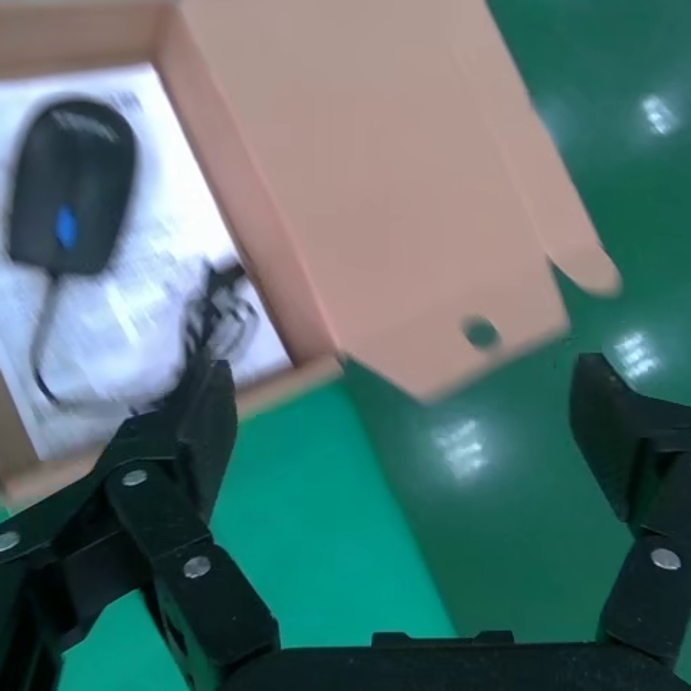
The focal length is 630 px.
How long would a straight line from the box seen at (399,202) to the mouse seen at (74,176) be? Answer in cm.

18.7

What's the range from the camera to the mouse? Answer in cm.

33.5

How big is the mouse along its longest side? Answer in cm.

9.9

